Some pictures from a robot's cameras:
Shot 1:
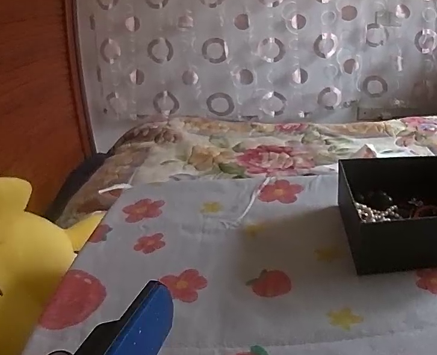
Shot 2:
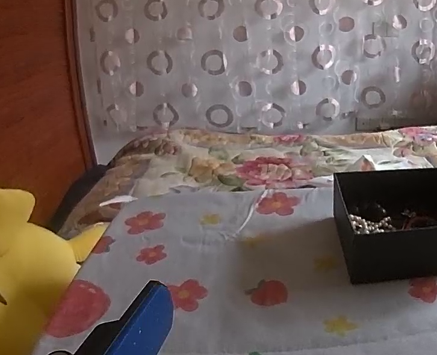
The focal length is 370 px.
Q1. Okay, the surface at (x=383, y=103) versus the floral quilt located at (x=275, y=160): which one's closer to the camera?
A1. The floral quilt located at (x=275, y=160).

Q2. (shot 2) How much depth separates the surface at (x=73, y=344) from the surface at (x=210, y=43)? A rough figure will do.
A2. 69 inches.

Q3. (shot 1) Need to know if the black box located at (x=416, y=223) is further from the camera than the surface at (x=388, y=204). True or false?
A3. False.

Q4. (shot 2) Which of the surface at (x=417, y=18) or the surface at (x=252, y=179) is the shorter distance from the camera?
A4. The surface at (x=252, y=179).

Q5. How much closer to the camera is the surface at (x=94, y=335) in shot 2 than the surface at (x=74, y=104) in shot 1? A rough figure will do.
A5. 45 inches.

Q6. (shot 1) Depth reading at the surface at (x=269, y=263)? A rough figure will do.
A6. 13 inches.

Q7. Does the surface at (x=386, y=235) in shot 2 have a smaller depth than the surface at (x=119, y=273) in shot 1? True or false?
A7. True.

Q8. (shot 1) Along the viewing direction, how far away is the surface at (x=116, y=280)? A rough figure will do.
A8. 13 inches.

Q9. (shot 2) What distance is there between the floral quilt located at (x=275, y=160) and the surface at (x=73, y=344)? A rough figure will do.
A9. 43 inches.

